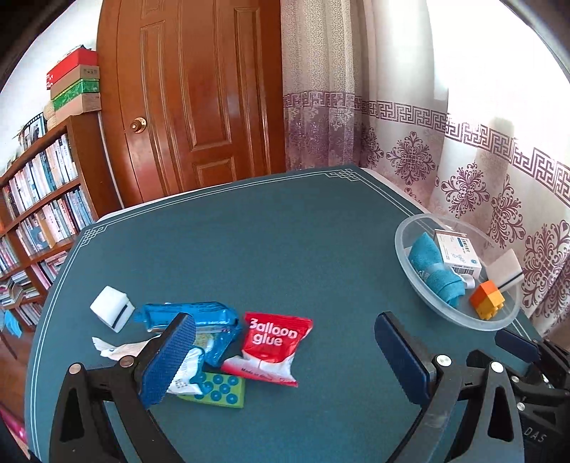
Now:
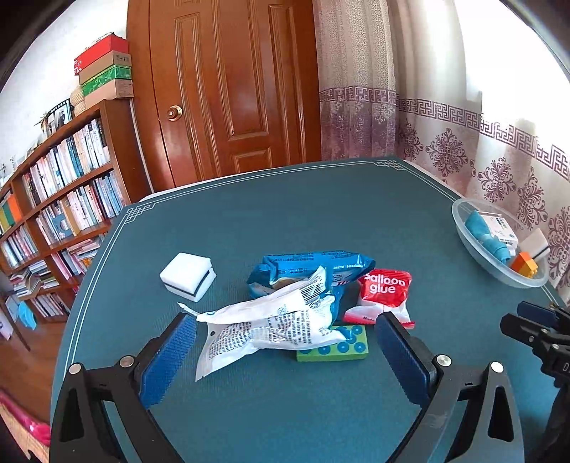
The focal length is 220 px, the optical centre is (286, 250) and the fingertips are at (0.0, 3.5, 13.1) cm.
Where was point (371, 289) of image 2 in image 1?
[254, 339]
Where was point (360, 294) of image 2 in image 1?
[243, 343]
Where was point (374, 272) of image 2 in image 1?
[266, 319]
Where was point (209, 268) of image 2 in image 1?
[127, 302]
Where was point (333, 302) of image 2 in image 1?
[201, 354]
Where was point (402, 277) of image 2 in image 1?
[298, 326]
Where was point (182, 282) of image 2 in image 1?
[104, 315]
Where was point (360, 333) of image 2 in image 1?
[235, 385]
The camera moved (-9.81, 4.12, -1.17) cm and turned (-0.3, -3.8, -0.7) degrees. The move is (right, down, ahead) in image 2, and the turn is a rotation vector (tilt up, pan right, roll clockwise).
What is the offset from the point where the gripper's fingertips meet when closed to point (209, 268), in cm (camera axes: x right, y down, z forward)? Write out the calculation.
Same point in image 1: (127, 302)
Lens distortion: too large to triangulate
Estimated depth ≈ 24.3 cm
Right of the camera ≈ -8.9 cm
Down from the camera ≈ 2.1 cm
Offset = (right, down, depth) - fingertips = (-8.9, 2.1, 24.3) - (0.0, 3.5, 13.1) = (-8.9, -1.4, 11.2) cm
Between the fingers? no
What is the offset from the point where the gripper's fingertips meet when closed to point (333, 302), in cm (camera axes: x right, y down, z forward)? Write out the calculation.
Same point in image 1: (201, 354)
Lens distortion: too large to triangulate
Estimated depth ≈ 17.6 cm
Right of the camera ≈ 3.9 cm
Down from the camera ≈ 4.3 cm
Offset = (right, down, depth) - fingertips = (3.9, 4.3, 17.6) - (0.0, 3.5, 13.1) = (3.9, 0.8, 4.5) cm
Between the fingers? no
